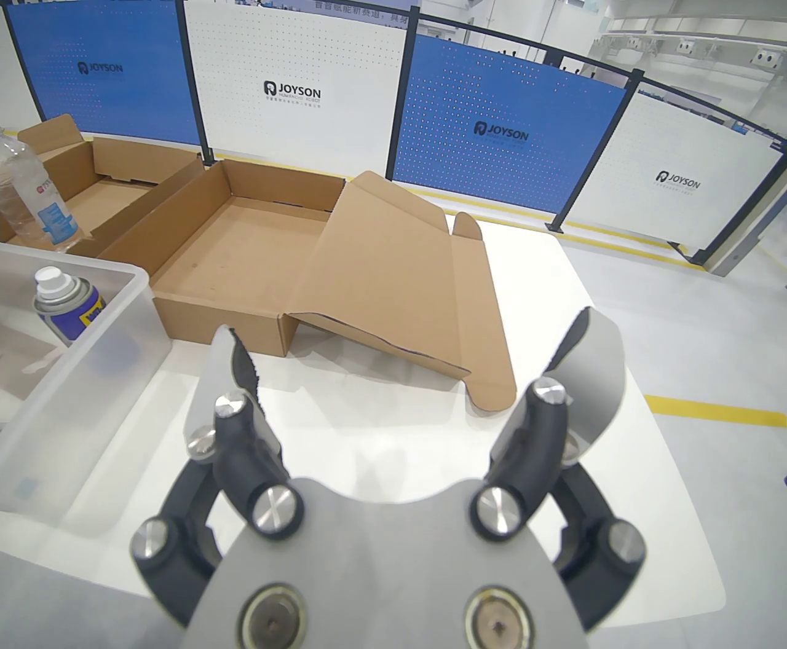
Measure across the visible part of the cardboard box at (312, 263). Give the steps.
True size: about 48.1 cm
Edges: (138, 223), (497, 306)
Apparent size = sqrt((497 - 138)^2 + (306 - 223)^2) = 368 px
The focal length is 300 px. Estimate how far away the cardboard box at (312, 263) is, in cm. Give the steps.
Depth = focal length * true size / apparent size = 300 * 48.1 / 368 = 39.2 cm
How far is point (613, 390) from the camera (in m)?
0.080
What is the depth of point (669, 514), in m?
0.263
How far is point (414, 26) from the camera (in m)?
1.717
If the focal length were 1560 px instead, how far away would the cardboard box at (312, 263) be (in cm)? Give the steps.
Depth = focal length * true size / apparent size = 1560 * 48.1 / 368 = 203.9 cm
